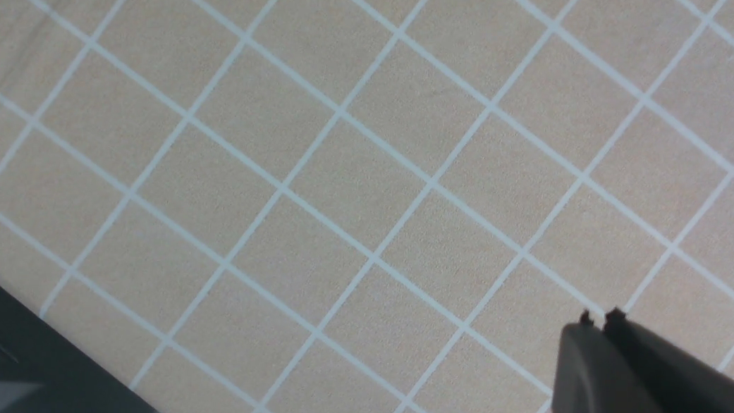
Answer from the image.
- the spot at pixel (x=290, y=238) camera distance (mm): 272
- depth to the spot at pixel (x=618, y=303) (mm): 277
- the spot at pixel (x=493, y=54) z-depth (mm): 270
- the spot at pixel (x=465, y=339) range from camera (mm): 276
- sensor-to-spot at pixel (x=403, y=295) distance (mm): 274
